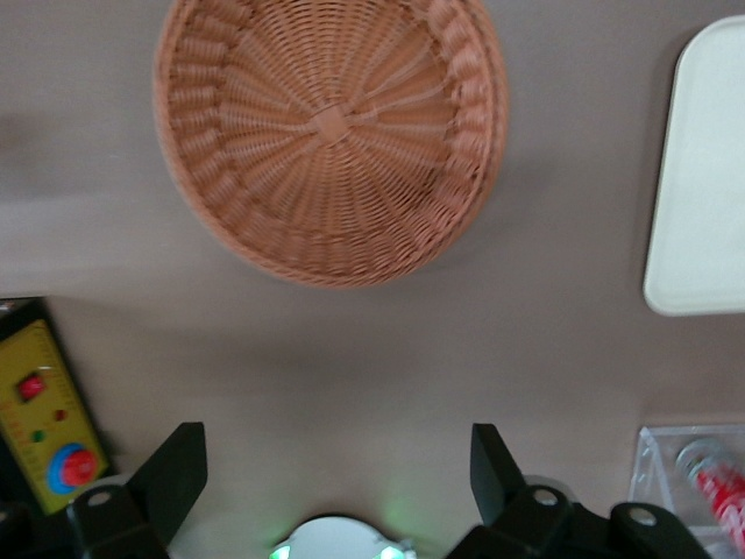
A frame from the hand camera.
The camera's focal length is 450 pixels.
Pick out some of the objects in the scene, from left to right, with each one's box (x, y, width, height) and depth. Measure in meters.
yellow black control box: [0, 298, 111, 216]; 0.525 m
round wicker basket: [155, 0, 353, 286]; 0.424 m
clear plastic container: [629, 425, 116, 134]; 0.560 m
white plastic tray: [644, 16, 101, 300]; 0.447 m

